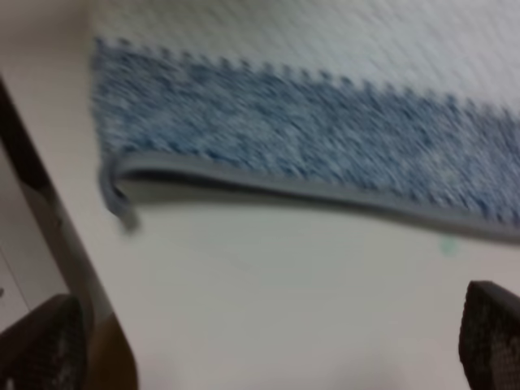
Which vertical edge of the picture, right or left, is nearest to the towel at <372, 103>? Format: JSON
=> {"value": "right"}
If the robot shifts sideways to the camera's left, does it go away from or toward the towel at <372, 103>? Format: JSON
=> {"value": "away from"}
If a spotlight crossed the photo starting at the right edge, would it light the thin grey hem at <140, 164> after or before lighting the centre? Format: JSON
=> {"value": "after"}
